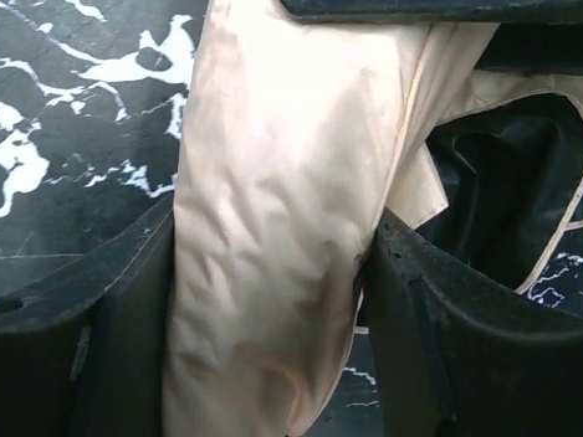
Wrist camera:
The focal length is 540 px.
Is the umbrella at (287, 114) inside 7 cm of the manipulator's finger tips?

yes

